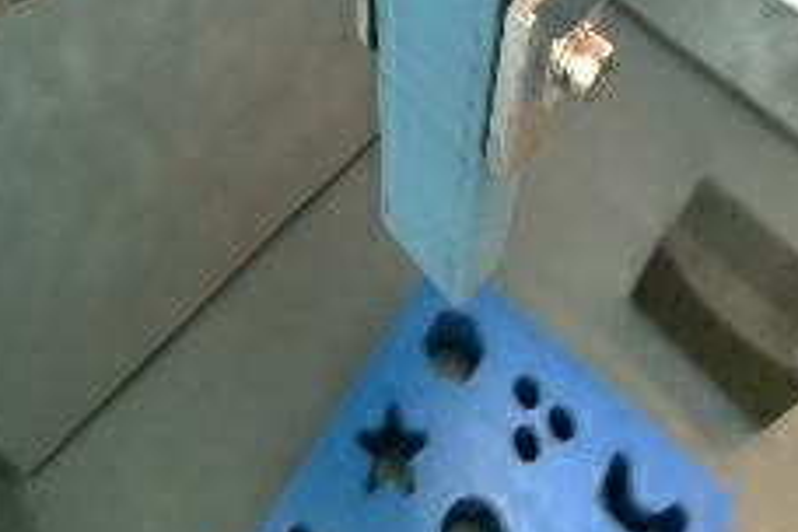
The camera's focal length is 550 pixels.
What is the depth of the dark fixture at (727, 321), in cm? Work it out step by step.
True size: about 10.8 cm
Edge pixels: (694, 361), (788, 249)
Size in the image = sqrt((788 - 694)^2 + (361 - 249)^2) = 146 px
Depth = focal length * true size / size in the image = 550 * 10.8 / 146 = 40.7 cm
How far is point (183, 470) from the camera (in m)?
0.384
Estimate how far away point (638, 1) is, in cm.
61.4
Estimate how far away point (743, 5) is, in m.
0.614
